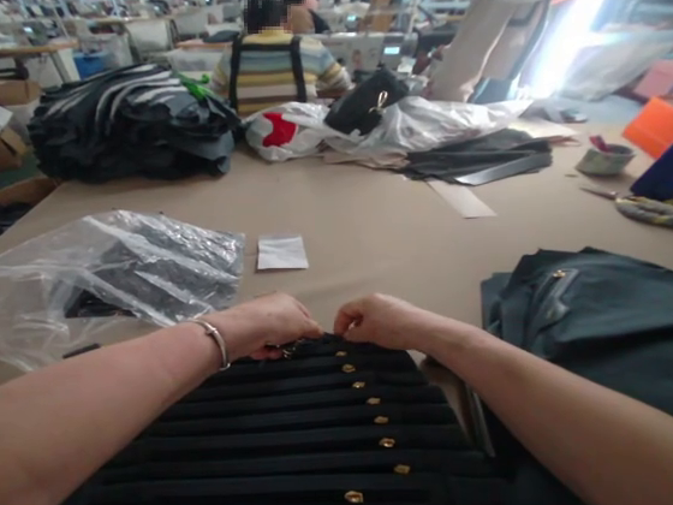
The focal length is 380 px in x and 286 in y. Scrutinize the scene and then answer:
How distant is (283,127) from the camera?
0.90m

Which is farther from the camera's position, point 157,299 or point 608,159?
point 608,159

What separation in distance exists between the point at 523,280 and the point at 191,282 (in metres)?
0.41

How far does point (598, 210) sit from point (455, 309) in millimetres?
449

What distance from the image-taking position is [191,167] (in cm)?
80.1

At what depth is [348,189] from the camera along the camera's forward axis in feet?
2.62

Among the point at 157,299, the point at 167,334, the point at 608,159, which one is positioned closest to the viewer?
the point at 167,334

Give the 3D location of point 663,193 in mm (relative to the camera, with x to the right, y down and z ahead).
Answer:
(593, -142, 814)

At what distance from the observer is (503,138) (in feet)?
3.29

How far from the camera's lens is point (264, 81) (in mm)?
1451

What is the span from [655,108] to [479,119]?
1.309 ft

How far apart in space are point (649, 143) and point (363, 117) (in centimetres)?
72.0

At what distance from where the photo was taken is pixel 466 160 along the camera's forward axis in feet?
2.98

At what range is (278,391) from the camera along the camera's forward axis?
33.2 cm

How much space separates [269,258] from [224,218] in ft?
0.55

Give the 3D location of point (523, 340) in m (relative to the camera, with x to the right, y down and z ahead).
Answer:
(0.184, 0.120, 0.409)

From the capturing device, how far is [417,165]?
2.904 feet

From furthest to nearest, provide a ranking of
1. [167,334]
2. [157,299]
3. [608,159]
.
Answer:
[608,159] → [157,299] → [167,334]

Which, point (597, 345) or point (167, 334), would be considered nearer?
point (167, 334)

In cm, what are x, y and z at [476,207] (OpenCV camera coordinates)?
(24.9, -10.9, 75.8)

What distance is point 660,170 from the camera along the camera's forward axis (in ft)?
2.63

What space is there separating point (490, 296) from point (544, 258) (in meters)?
0.09

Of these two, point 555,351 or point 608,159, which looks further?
point 608,159
